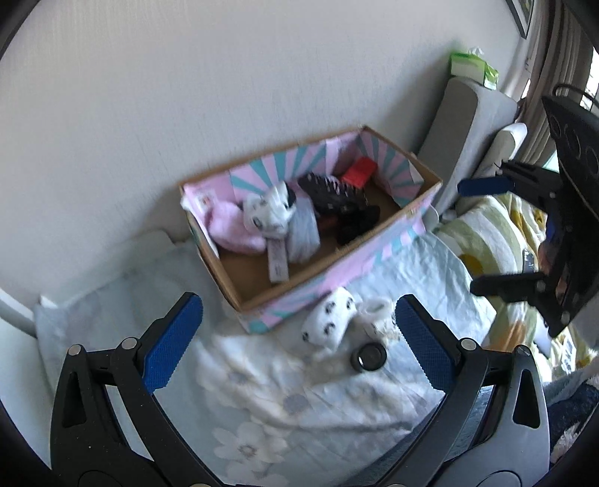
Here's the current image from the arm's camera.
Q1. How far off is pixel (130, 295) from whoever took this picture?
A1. Its depth is about 25.6 cm.

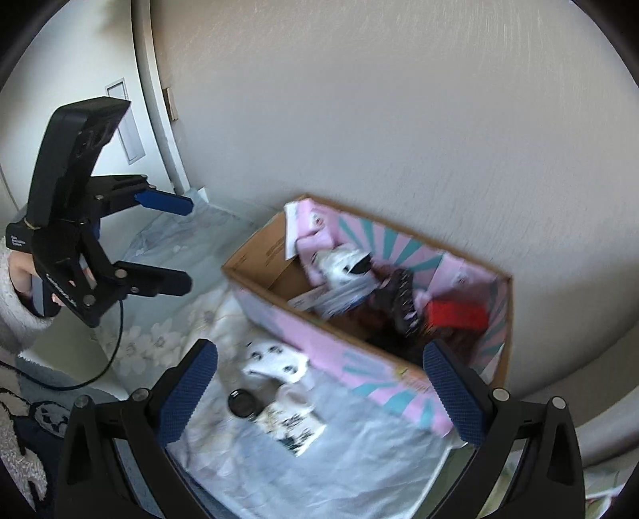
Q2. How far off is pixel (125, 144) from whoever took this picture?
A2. Its depth is about 34.1 cm.

